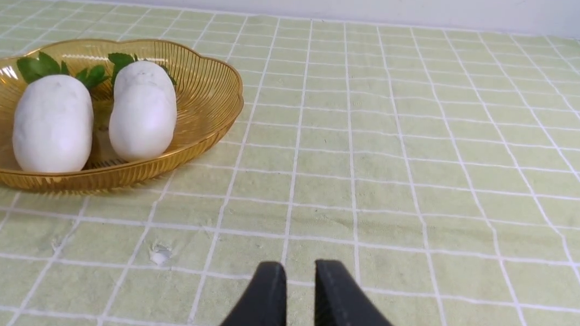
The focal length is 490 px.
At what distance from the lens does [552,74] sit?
0.611 metres

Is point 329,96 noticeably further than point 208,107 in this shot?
Yes

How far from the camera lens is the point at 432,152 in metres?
0.440

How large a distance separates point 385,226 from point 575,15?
1.899 ft

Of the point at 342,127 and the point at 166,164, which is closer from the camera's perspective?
the point at 166,164

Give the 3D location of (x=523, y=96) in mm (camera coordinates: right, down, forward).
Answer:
(260, -74, 554)

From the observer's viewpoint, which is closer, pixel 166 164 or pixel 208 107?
pixel 166 164

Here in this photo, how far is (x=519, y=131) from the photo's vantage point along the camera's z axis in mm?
486

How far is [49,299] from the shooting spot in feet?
0.921

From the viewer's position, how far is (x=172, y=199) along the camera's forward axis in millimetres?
363

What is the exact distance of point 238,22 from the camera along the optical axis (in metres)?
0.703

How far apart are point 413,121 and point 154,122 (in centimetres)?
25.2

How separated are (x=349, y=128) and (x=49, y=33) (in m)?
0.419

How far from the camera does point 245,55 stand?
606 mm

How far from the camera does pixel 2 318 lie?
0.268 metres

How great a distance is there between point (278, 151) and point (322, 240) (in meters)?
0.117

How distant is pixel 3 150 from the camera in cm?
39.9

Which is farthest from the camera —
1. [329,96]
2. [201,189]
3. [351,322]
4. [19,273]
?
[329,96]

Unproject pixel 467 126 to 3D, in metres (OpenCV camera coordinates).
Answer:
(0.174, -0.035, 0.485)

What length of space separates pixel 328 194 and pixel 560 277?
0.540 ft

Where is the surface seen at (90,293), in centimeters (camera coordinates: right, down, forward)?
(-11.6, 7.6, 28.6)

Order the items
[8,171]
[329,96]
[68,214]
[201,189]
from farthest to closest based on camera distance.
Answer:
[329,96]
[201,189]
[68,214]
[8,171]
